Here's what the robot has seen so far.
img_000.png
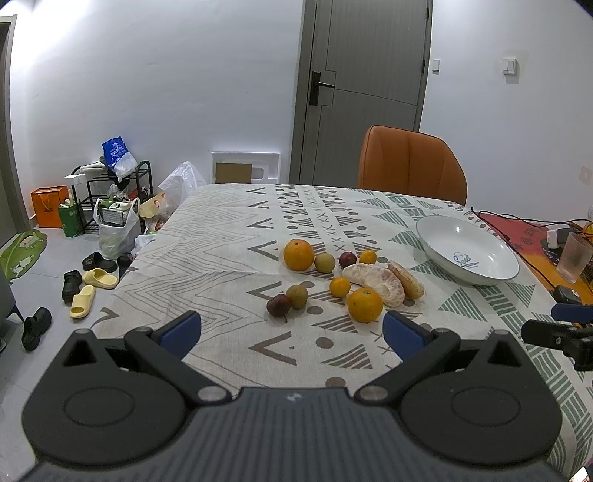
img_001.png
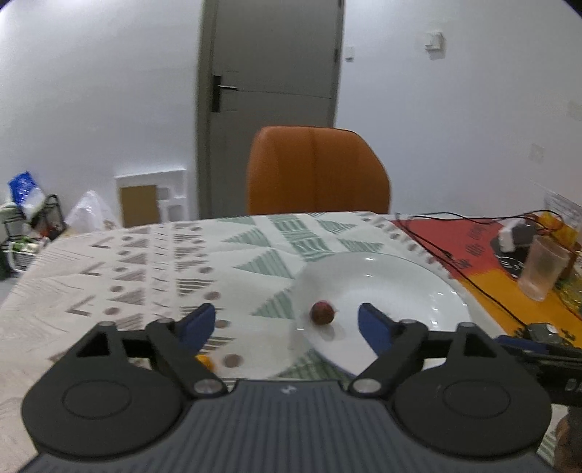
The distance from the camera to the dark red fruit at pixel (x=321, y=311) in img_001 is 269 mm.
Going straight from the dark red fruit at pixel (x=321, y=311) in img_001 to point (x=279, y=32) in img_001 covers 1696 mm.
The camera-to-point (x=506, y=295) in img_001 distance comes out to 347 mm.
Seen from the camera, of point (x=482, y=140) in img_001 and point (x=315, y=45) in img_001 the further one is point (x=315, y=45) in img_001.
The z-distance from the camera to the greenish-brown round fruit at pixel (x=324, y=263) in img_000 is 362 mm.
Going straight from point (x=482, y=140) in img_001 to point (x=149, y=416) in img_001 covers 1048 mm.
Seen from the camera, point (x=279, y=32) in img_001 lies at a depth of 1289 mm.
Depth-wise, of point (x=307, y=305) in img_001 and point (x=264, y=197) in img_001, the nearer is point (x=307, y=305) in img_001.
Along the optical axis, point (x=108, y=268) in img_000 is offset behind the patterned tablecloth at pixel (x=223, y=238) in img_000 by 987 mm.
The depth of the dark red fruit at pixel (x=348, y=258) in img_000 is 373 mm.
